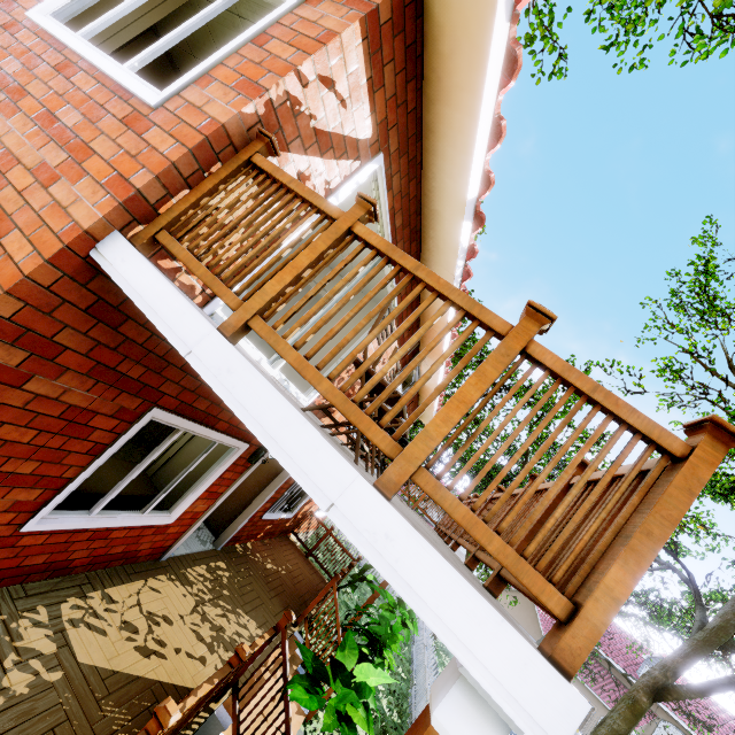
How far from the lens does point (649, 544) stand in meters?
1.29

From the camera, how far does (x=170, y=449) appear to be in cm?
571

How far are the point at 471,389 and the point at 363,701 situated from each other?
3.99 m

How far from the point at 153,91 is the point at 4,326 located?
1747mm

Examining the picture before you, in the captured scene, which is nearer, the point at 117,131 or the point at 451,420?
the point at 451,420

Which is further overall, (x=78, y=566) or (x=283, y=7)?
(x=78, y=566)

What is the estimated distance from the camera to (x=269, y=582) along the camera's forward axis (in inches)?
291

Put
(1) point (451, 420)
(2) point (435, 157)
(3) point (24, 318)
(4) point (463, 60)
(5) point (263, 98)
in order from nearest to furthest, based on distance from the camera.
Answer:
(1) point (451, 420)
(3) point (24, 318)
(5) point (263, 98)
(4) point (463, 60)
(2) point (435, 157)

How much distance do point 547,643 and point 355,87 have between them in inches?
135

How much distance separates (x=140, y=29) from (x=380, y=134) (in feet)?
9.74

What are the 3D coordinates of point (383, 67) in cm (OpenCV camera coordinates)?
(12, -228, 279)

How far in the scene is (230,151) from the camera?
2338 millimetres

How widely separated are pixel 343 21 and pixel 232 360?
2.41 meters

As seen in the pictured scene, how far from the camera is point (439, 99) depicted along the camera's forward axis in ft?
10.5

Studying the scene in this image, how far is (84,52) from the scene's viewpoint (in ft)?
8.68

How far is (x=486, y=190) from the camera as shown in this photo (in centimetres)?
400

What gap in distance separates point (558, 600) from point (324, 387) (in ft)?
3.92

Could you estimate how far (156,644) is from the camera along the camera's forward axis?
4113 millimetres

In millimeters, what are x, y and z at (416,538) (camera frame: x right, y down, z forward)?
(180, 628, 1353)

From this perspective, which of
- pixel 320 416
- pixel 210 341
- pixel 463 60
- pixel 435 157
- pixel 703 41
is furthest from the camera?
pixel 703 41

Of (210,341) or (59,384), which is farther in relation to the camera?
(59,384)

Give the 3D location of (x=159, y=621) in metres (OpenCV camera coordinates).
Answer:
(-2.49, 3.04, 4.40)

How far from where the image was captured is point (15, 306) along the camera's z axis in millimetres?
2006
